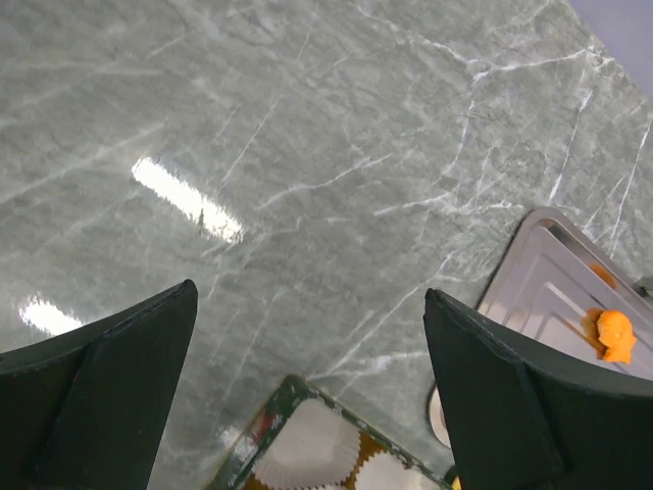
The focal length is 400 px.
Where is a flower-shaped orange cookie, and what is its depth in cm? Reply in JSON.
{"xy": [615, 327], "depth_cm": 42.2}
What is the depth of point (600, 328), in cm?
42.7
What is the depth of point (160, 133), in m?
0.298
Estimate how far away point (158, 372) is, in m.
0.117
